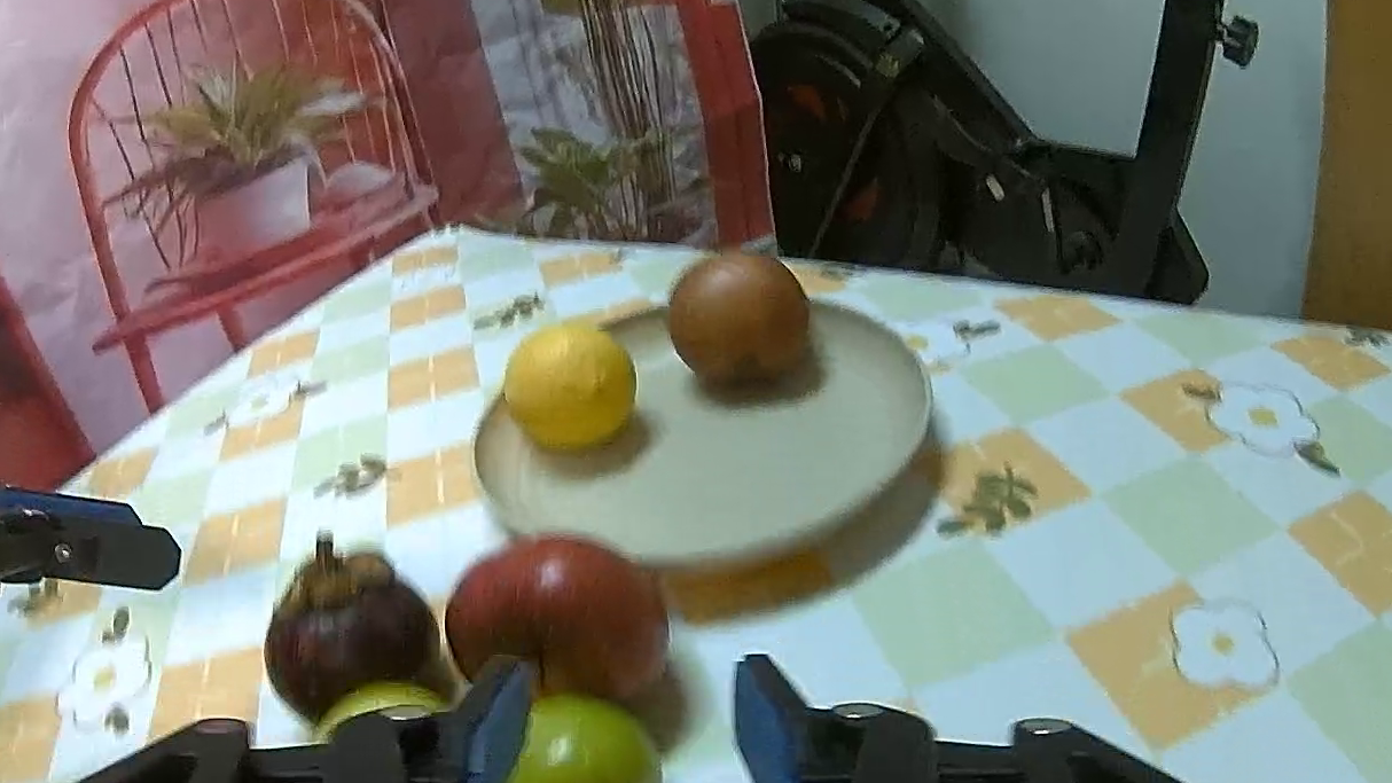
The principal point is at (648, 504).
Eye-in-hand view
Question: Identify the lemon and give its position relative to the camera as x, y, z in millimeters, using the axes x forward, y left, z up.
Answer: (349, 23, 36)

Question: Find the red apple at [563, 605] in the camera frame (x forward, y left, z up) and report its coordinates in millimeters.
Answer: (235, 17, -39)

